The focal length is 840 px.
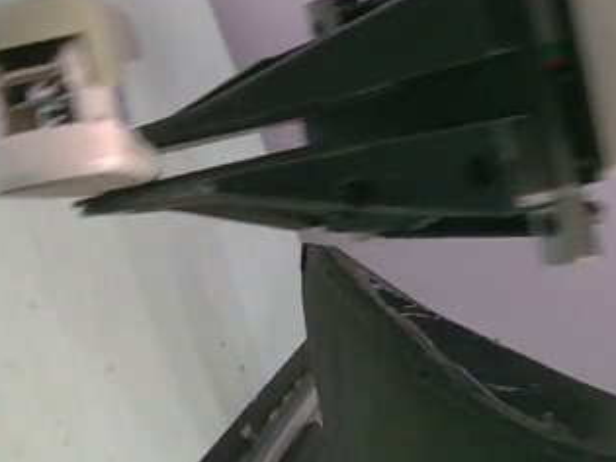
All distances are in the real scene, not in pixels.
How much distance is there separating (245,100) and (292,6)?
61.4 centimetres

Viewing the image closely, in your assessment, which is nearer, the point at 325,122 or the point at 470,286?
the point at 325,122

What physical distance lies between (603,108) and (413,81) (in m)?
0.04

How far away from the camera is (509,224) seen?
227mm

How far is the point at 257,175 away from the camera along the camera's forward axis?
0.741ft

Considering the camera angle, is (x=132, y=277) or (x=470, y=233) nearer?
(x=470, y=233)

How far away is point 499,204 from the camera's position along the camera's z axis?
20.2 centimetres

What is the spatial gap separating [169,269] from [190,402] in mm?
81

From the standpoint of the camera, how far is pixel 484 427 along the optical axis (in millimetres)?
82

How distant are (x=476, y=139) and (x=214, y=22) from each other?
0.62 meters

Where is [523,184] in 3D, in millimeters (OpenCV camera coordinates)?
(46, -11, 199)

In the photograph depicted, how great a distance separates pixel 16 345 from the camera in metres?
0.34

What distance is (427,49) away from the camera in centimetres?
20.6

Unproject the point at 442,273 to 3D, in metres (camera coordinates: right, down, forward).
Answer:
(0.120, 0.038, 0.834)

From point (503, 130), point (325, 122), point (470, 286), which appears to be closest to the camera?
point (503, 130)

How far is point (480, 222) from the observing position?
0.23m

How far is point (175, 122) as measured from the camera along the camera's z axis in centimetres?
22.9

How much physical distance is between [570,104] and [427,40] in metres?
0.04

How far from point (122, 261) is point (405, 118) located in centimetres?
27.1

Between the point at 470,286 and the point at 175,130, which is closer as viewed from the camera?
the point at 175,130

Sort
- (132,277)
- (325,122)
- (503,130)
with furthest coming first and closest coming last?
(132,277), (325,122), (503,130)

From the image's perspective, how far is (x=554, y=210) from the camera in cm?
21.1

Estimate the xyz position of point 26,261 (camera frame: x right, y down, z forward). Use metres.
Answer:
(-0.126, 0.014, 0.365)
